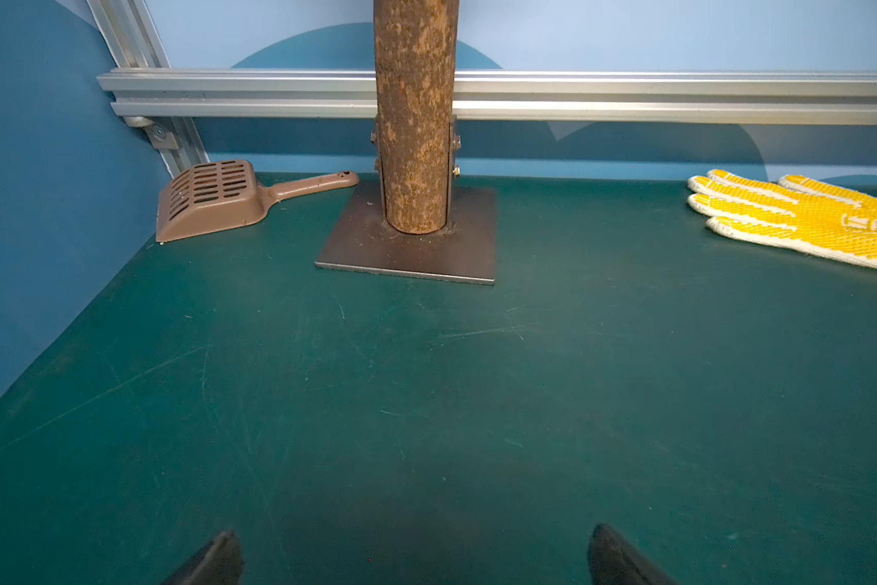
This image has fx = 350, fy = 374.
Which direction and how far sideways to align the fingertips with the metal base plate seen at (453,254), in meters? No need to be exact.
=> 0.03 m right.
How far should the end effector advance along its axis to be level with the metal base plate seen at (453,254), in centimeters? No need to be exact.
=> 21 cm.
